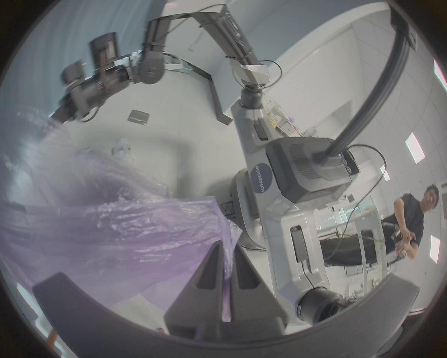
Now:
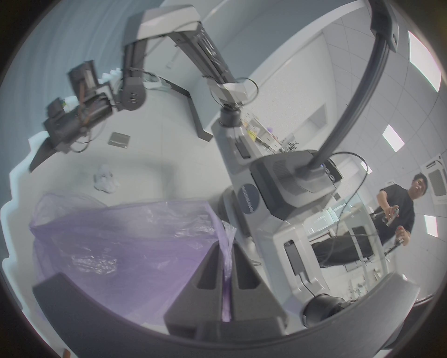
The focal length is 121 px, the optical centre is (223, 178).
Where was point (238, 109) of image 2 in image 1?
[260, 91]
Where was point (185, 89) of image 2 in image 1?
[207, 72]
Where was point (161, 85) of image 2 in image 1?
[183, 67]
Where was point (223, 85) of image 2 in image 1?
[246, 66]
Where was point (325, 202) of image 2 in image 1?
[339, 193]
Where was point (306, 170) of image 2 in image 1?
[323, 157]
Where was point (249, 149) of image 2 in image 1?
[268, 132]
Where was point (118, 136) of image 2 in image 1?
[138, 114]
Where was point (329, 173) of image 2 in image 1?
[346, 164]
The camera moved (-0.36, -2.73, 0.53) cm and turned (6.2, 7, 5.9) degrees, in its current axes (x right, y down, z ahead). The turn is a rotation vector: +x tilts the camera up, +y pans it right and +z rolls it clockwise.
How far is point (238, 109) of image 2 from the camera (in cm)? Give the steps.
In image 1: (260, 91)
Lens distortion: too large to triangulate
Depth by eye: about 40.2 cm
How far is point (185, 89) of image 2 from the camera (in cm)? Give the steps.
In image 1: (207, 72)
Lens distortion: too large to triangulate
Depth by eye: about 153.2 cm
